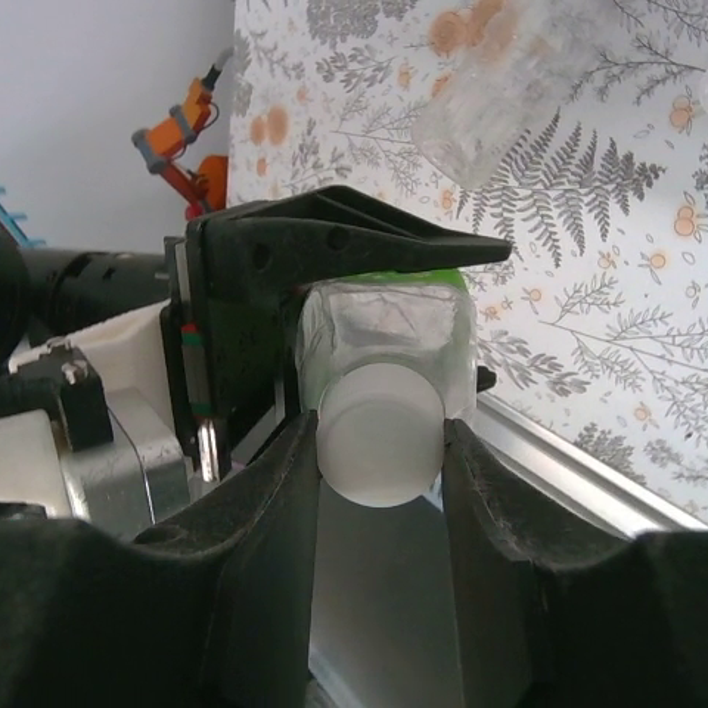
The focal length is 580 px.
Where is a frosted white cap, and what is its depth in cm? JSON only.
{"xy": [379, 435], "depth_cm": 13.7}
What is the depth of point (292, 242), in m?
0.172
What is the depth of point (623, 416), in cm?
37.7
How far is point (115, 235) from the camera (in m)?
0.708
